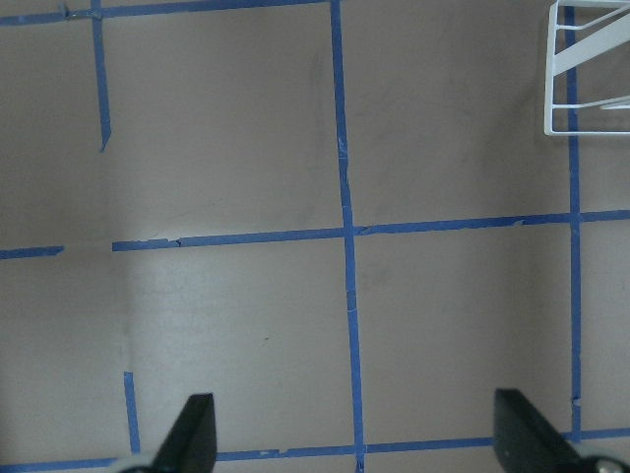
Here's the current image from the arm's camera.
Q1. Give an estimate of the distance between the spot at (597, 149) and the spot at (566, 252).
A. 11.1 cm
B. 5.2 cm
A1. A.

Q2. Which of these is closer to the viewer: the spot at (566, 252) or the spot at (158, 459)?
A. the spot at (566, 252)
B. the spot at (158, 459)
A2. B.

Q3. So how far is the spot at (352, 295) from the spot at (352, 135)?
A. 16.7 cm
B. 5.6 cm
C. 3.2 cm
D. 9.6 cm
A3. A.

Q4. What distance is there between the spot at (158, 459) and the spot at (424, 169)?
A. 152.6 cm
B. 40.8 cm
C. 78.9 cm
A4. B.

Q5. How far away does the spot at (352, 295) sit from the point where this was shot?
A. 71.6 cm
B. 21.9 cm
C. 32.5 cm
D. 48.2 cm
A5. D.

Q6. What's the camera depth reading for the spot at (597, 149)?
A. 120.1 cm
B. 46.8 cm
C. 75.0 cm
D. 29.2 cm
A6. B.

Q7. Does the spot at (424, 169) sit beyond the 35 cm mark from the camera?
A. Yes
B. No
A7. A.

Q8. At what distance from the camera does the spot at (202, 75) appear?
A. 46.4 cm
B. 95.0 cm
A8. A.

